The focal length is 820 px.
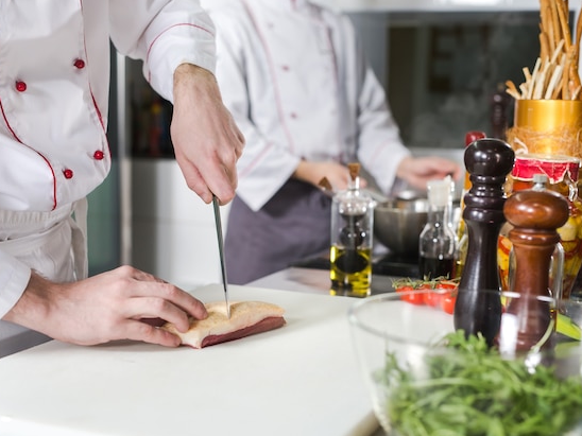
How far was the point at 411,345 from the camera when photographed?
506mm

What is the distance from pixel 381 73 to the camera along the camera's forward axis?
2.96m

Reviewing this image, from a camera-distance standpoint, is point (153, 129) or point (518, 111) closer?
point (518, 111)

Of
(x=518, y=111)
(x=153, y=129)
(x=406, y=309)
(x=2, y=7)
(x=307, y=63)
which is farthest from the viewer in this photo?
(x=153, y=129)

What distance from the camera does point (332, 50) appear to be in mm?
2369

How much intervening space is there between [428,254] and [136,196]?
6.84ft

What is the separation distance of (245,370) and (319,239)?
4.54ft

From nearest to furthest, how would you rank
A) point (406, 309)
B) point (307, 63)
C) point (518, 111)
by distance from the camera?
point (406, 309) → point (518, 111) → point (307, 63)

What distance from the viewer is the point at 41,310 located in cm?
86

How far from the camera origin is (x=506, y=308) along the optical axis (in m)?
0.67

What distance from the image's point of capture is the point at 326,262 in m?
1.46

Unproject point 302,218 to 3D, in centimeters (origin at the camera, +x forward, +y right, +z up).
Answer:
(220, 3, 0)

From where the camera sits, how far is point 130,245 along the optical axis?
3163 millimetres

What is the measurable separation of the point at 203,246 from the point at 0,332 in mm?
2068

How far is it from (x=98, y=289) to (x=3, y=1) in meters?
0.38

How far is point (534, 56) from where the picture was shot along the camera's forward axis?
2.73 meters

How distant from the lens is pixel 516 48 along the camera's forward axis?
275 centimetres

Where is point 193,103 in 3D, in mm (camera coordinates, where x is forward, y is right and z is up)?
(1031, -122, 144)

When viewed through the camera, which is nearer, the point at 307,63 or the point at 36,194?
the point at 36,194

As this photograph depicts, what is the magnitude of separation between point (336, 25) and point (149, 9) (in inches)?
48.3

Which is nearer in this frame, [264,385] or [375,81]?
[264,385]

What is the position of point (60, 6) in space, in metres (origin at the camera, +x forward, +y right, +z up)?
(1.05, -0.29, 0.27)

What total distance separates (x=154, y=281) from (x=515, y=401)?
1.63 ft
